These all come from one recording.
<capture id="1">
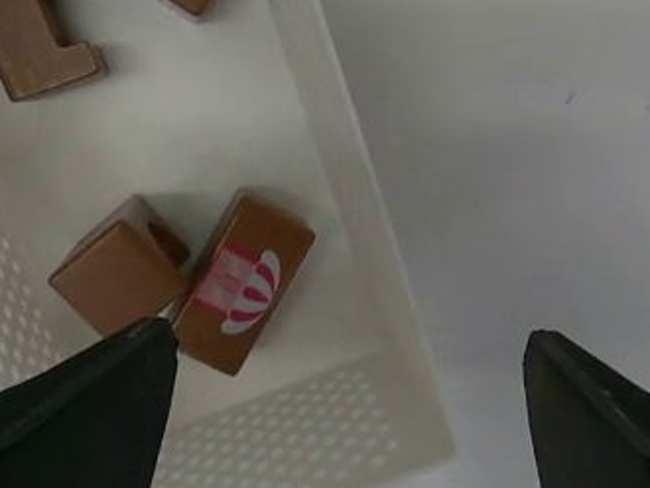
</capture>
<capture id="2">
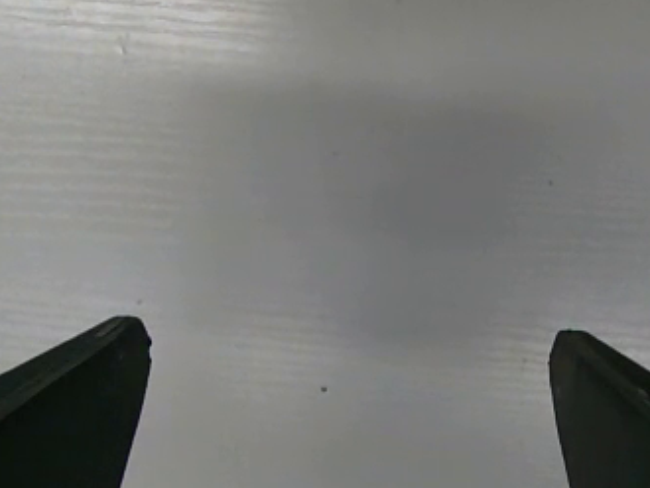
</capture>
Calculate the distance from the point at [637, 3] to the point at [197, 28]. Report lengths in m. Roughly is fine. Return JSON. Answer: {"value_m": 0.15}
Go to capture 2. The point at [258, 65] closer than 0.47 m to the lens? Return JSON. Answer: {"value": true}
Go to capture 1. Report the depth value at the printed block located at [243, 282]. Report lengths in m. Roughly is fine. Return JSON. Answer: {"value_m": 0.27}
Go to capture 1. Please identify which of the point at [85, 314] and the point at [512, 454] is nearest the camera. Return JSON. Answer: {"value": "point at [85, 314]"}
